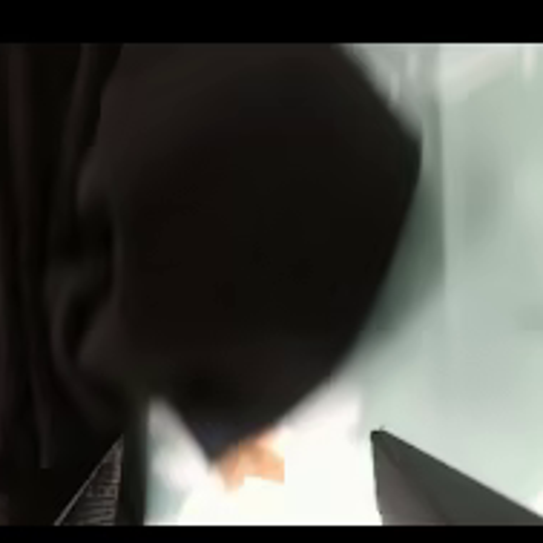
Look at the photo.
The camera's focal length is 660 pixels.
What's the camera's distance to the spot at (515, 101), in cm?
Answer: 15.7 centimetres
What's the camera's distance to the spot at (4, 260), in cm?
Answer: 32.6 centimetres
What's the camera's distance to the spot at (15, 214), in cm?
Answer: 31.6 centimetres
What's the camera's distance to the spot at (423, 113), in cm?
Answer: 17.3 centimetres
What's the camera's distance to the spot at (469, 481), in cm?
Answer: 15.3 centimetres
